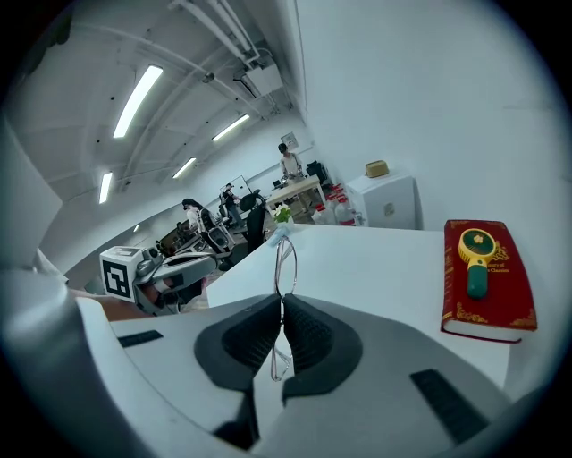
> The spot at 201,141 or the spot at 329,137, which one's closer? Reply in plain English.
Looking at the spot at 329,137 and the spot at 201,141, the camera sits closer to the spot at 329,137.
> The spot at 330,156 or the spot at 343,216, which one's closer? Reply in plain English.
Looking at the spot at 343,216 and the spot at 330,156, the camera sits closer to the spot at 343,216.
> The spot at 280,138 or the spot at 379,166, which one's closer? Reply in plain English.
Looking at the spot at 379,166 and the spot at 280,138, the camera sits closer to the spot at 379,166.
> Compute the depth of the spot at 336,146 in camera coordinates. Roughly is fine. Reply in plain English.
The distance between the lens and the spot at 336,146 is 170 centimetres.
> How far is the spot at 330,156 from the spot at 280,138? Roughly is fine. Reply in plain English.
Between the spot at 330,156 and the spot at 280,138, the distance is 271 centimetres.
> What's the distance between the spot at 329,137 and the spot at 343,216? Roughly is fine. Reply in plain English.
The actual distance between the spot at 329,137 and the spot at 343,216 is close to 129 centimetres.
